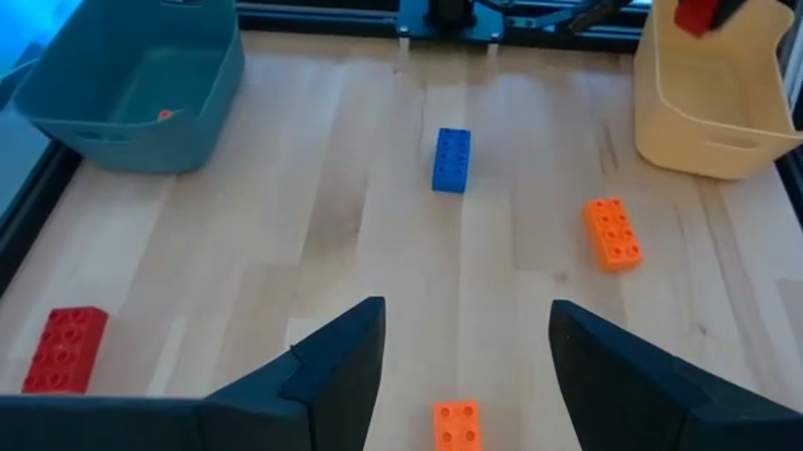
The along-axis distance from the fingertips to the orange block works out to 13.9 centimeters.
